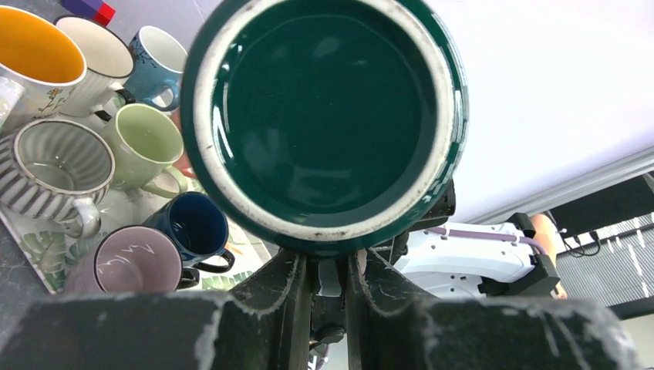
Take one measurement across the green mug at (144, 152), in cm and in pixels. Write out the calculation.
Physical size ≈ 12.1 cm
Edge pixels: (133, 104), (153, 193)
Apparent size = √((153 − 133)² + (193 − 104)²) = 91 px
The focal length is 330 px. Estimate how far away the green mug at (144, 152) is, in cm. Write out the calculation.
Distance from the camera = focal length × physical size / apparent size = 330 × 12.1 / 91 = 43.9 cm
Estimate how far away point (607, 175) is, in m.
0.676
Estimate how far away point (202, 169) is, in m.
0.092
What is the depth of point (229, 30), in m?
0.087
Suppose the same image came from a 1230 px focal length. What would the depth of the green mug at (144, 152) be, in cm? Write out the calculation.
Distance from the camera = focal length × physical size / apparent size = 1230 × 12.1 / 91 = 163.5 cm
